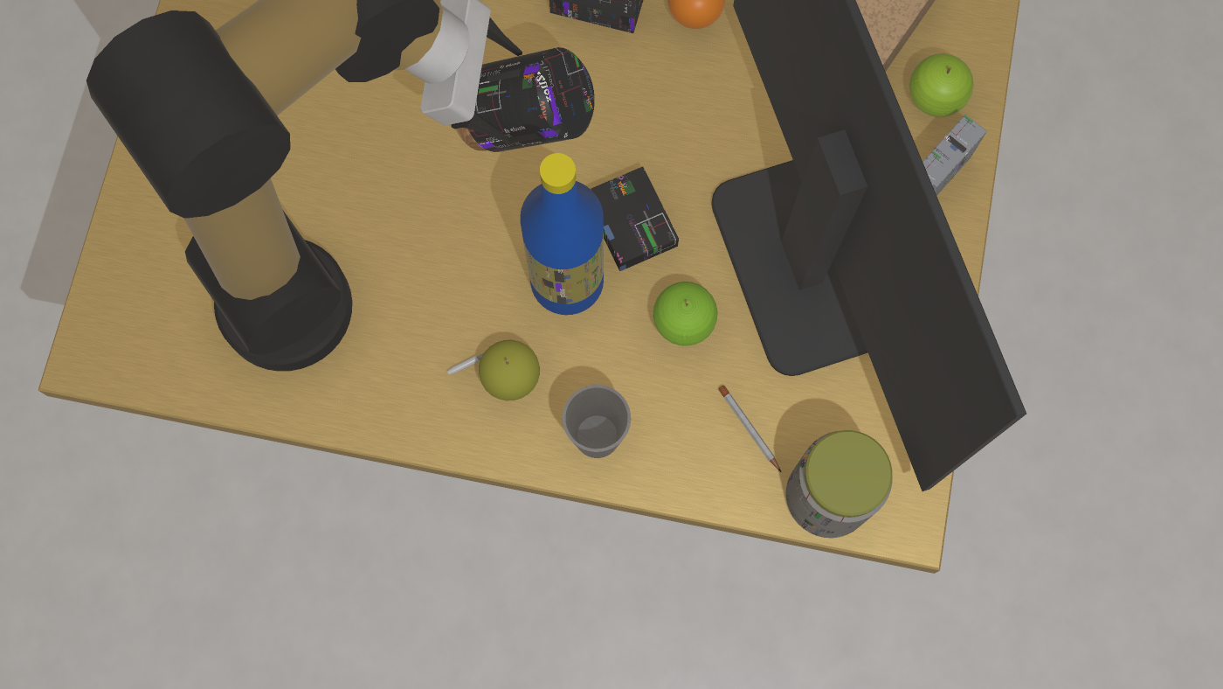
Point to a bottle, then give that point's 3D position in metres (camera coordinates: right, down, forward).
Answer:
[563,239], at (-0.042, -0.094, 1.300)

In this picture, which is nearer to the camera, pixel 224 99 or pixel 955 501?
pixel 224 99

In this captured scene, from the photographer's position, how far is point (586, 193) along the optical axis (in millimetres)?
1306

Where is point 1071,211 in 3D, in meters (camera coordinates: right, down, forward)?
(0.722, -0.209, 2.288)

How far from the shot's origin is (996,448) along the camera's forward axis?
218.8 centimetres

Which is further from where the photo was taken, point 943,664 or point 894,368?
point 943,664

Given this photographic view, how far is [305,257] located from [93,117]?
1.13 metres

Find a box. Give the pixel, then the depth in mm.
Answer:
(953, 152), 1469 mm

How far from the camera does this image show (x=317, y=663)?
6.899 ft

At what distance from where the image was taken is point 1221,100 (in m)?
2.34

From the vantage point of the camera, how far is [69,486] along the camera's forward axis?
2.17 meters

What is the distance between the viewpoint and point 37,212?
2.28m

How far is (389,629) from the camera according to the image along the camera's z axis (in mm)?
2116

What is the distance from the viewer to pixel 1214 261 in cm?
226.7

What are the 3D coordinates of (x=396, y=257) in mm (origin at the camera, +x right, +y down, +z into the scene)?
(-224, -90, 1514)

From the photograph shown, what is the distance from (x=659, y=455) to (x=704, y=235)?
9.38 inches

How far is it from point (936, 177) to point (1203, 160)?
3.461ft

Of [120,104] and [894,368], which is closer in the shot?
[120,104]

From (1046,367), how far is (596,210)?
1.14 meters
